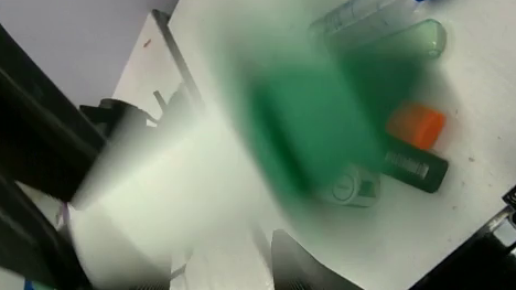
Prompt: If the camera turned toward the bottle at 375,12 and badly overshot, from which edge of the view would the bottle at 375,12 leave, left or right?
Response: Left

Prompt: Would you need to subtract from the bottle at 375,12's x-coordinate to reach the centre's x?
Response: Yes

